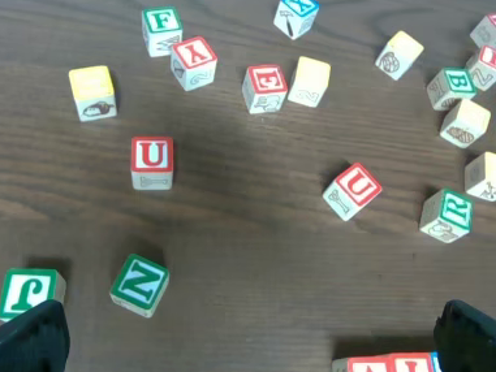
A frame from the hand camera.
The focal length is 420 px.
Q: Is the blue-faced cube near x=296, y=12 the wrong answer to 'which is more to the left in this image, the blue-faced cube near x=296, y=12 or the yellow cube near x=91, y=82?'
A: Yes.
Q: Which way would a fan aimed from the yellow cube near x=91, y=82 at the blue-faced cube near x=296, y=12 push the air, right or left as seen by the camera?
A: Right.
